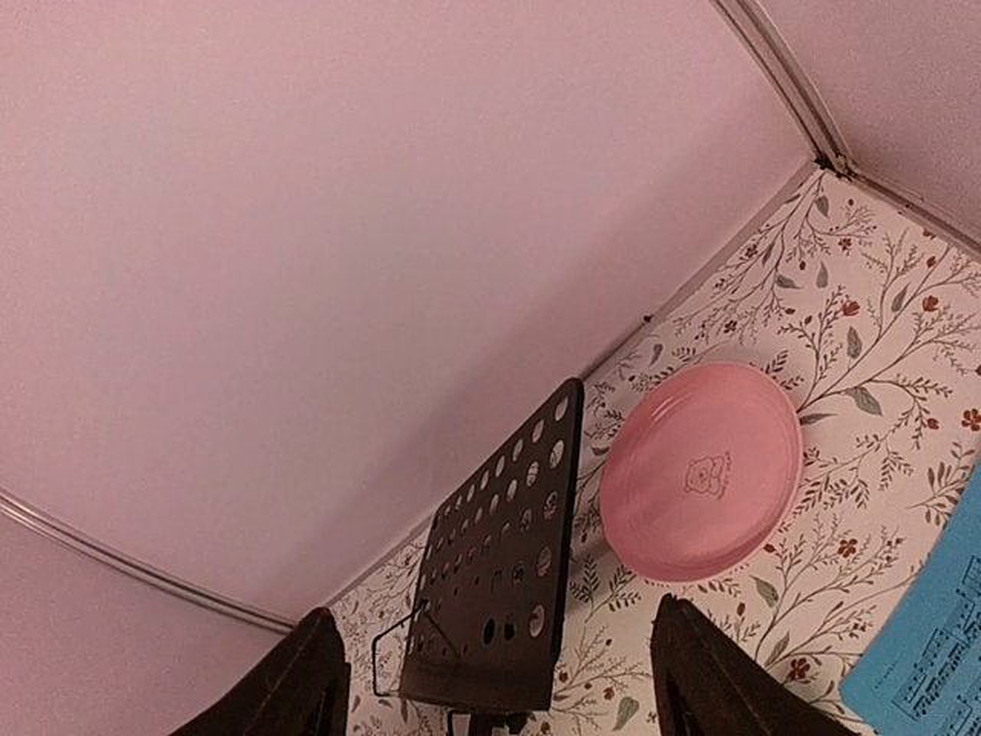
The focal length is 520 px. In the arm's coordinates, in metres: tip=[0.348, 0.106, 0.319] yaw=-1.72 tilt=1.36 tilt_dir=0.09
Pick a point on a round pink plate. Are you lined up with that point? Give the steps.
Round pink plate: at (699, 482)
Going straight down, the gripper lands at: (859, 677)
Gap right in the picture ≈ -0.076 m
Gap up in the picture ≈ 0.202 m
Picture right, in the arm's axes = (cos(yaw), sin(yaw)) = (cos(-1.72), sin(-1.72)) = (-0.149, -0.989)
Picture up, in the arm's axes = (-sin(yaw), cos(yaw)) = (0.989, -0.149)
Move = gap right × picture right + gap up × picture up = -0.076 × (-0.149, -0.989) + 0.202 × (0.989, -0.149) = (0.211, 0.045) m
New position = tip + move = (0.348, 0.106) + (0.211, 0.045) = (0.559, 0.151) m
Distance to move = √(0.211² + 0.045²) = 0.216 m
Lined up (within 0.02 m)? 0.216 ≥ 0.02, so no
